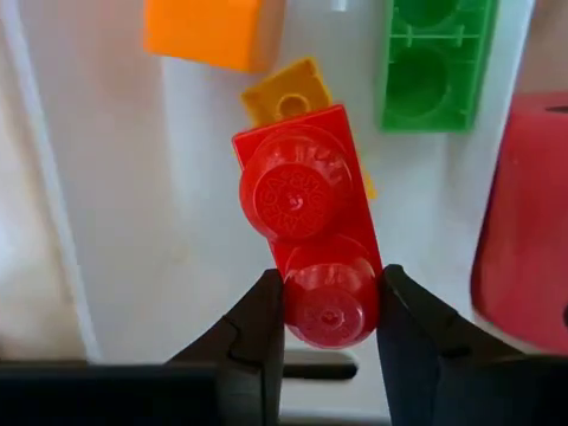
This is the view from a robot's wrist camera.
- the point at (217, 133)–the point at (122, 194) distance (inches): 2.4
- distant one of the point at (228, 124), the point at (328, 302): point at (228, 124)
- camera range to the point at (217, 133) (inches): 7.2
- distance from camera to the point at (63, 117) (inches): 7.3
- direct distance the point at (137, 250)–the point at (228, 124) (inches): 3.5
